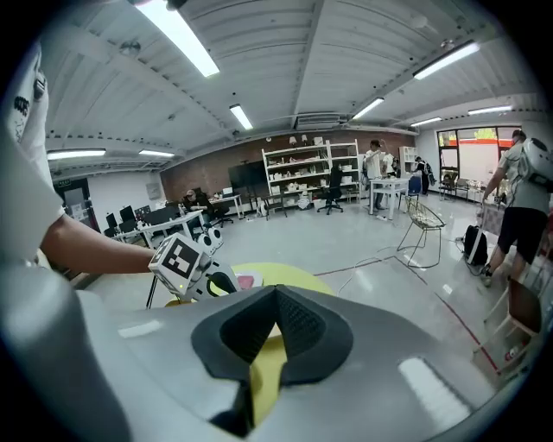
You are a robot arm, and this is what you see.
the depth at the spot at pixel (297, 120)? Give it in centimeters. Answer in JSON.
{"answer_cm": 314.4}

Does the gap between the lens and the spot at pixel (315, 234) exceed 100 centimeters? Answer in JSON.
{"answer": true}

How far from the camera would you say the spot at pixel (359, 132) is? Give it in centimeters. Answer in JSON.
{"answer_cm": 358.8}

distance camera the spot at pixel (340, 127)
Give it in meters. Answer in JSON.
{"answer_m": 3.503}

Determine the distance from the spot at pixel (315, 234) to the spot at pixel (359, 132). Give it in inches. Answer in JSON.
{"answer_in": 167.7}

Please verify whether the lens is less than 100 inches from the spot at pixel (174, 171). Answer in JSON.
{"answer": false}

